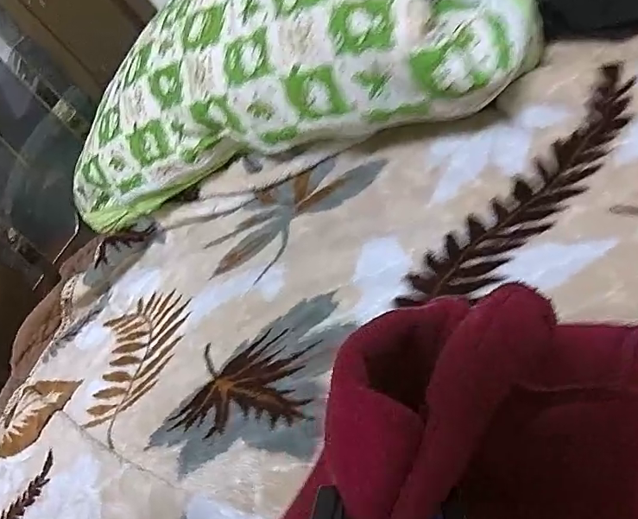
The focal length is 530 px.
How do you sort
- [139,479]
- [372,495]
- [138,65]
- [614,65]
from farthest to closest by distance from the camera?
[138,65]
[139,479]
[614,65]
[372,495]

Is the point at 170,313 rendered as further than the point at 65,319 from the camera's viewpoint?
No

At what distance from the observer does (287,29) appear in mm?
339

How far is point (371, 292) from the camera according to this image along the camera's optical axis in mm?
329

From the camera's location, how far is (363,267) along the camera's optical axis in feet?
1.15

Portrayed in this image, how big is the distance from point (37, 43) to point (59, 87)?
10.8cm

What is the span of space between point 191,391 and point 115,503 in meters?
0.10

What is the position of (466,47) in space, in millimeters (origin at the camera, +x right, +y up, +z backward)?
(83, 130, -293)

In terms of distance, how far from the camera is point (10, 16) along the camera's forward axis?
0.84 metres

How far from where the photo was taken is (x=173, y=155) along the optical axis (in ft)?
1.51

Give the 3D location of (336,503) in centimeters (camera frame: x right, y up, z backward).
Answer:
(0.3, -4.7, -9.6)

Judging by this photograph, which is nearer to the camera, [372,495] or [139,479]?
[372,495]

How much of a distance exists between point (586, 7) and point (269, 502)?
36.9cm

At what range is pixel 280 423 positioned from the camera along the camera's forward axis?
0.964 ft

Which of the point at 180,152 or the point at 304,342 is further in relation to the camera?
the point at 180,152

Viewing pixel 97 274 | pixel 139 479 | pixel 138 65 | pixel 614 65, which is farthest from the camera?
pixel 97 274

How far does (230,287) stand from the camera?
0.43 m

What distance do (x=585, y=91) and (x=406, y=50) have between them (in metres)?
0.12

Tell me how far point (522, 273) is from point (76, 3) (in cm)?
103.9

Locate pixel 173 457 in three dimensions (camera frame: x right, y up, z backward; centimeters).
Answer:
(-9.9, -12.7, -32.7)

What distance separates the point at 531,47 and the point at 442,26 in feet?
0.20

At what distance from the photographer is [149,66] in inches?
17.06

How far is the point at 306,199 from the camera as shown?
0.44m
